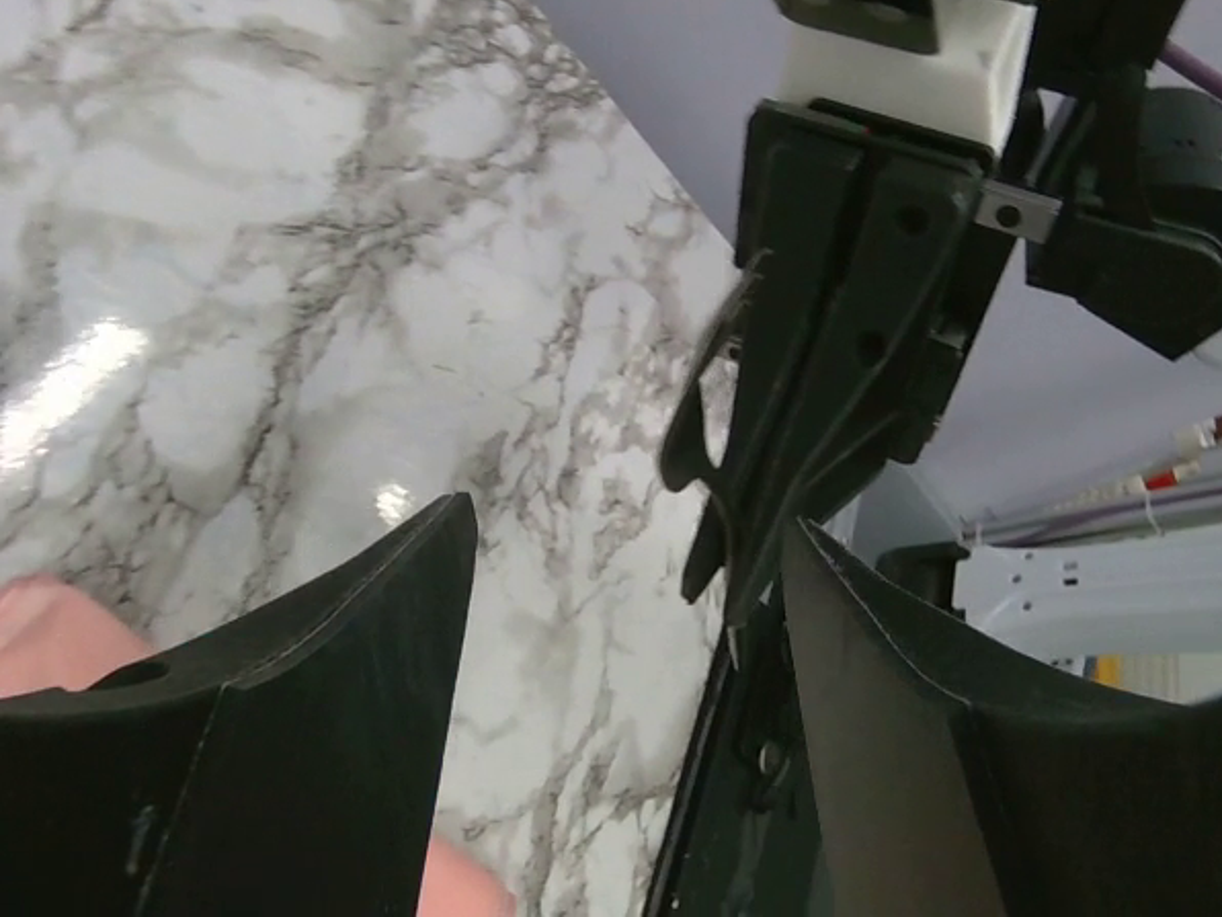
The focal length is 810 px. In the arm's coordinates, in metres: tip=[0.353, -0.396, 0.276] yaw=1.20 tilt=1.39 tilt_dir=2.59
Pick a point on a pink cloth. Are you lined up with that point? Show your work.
Pink cloth: pixel (62, 641)
Spot straight below the gripper: (186, 678)
Error right in the picture ≈ -0.045 m
Error up in the picture ≈ 0.005 m
Picture right, in the arm's axes = (cos(yaw), sin(yaw)) = (cos(1.20), sin(1.20)) = (0.362, 0.932)
Picture up, in the arm's axes = (-sin(yaw), cos(yaw)) = (-0.932, 0.362)
Move = error right × picture right + error up × picture up = -0.045 × (0.362, 0.932) + 0.005 × (-0.932, 0.362) = (-0.021, -0.040) m
Goal = tip + move = (0.353, -0.396) + (-0.021, -0.040) = (0.332, -0.436) m
Length of the move = √((-0.021)² + (-0.040)²) = 0.045 m
Lined up (within 0.02 m)? 0.045 ≥ 0.02, so no
